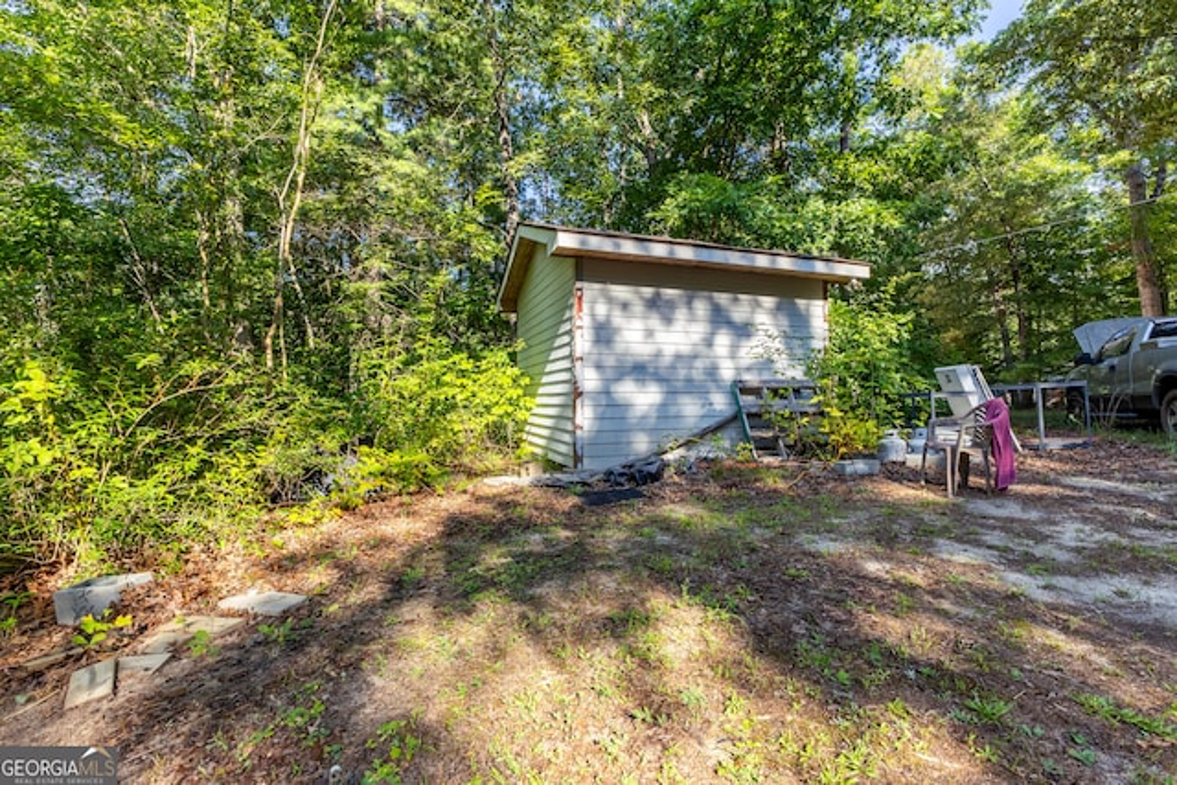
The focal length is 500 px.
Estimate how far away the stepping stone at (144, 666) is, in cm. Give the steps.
Edge pixels: (117, 664), (169, 659)
Actual size ≈ 22.0 cm
Apparent size = sqrt((169 - 117)^2 + (664 - 659)^2) = 52 px
Depth = focal length * actual size / apparent size = 500 * 22.0 / 52 = 211.5 cm
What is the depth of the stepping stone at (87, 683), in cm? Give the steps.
Edge pixels: (64, 708), (116, 660)
Actual size ≈ 27.3 cm
Apparent size = sqrt((116 - 64)^2 + (708 - 660)^2) = 71 px
Depth = focal length * actual size / apparent size = 500 * 27.3 / 71 = 192.3 cm
